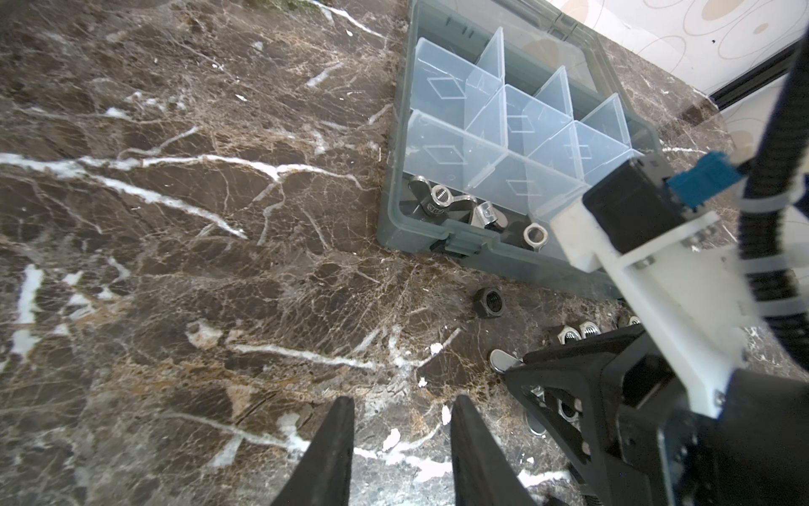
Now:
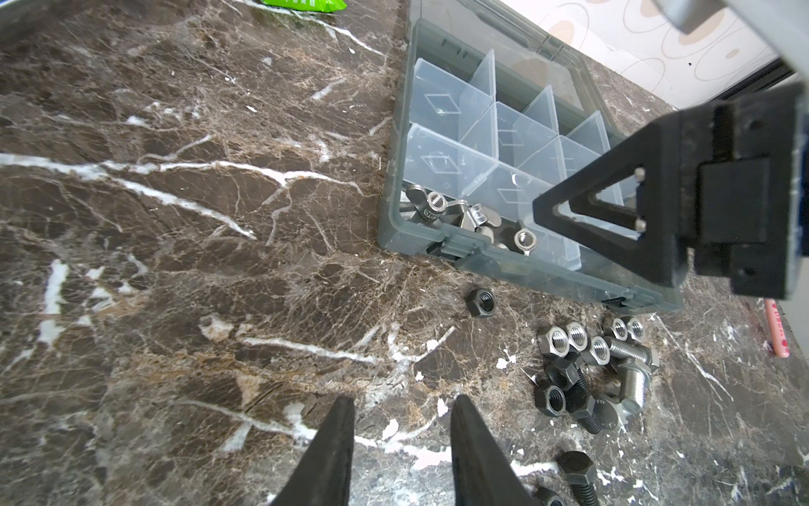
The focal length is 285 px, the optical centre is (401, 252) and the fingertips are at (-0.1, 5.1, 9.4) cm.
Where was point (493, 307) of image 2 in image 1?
[502, 307]
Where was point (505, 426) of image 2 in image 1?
[514, 433]
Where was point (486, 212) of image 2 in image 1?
[495, 208]
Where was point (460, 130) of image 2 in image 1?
[466, 117]
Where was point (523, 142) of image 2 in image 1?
[534, 129]
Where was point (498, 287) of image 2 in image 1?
[507, 285]
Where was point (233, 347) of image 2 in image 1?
[222, 355]
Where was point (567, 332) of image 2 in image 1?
[580, 332]
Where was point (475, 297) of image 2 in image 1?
[482, 296]
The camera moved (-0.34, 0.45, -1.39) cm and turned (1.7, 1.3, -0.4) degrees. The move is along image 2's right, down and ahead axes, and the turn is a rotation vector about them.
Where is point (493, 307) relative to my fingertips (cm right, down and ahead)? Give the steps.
In image 1: (502, 307)
Lens distortion: small
With the camera's turn undone = (502, 307) rotated by (-1.7, -1.3, 0.4) degrees = (495, 316)
Shift in y = 316 − 307 = 9 px, too small to triangulate
Estimated depth ≈ 22.8 cm
Right of the camera ≈ 7.4 cm
Down from the camera ≈ 4.1 cm
Offset = (right, down, depth) − fingertips = (7.4, 4.1, 22.8) − (-0.1, 5.1, 9.4) = (7.5, -1.0, 13.4) cm
If I closed now, would that point be between the fingertips? no
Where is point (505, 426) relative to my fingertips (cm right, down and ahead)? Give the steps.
In image 1: (514, 433)
Lens distortion: small
With the camera's turn undone = (514, 433) rotated by (-1.7, -1.3, 0.4) degrees = (507, 444)
Shift in y = 444 − 426 = 18 px
Pixels from centre = 444 − 252 = 192 px
Depth = (focal length × move down − pixels from centre × move ahead) ÷ shift = (285 × 0.45 − 192 × (-1.39)) ÷ 18 = (128.25 − (-266.88)) ÷ 18 = 395.13 ÷ 18 = 22.0 cm
Right of the camera ≈ 8.0 cm
Down from the camera ≈ 12.6 cm
Offset = (right, down, depth) − fingertips = (8.0, 12.6, 22.0) − (-0.1, 5.1, 9.4) = (8.1, 7.5, 12.6) cm
If I closed now, would that point be between the fingertips? no
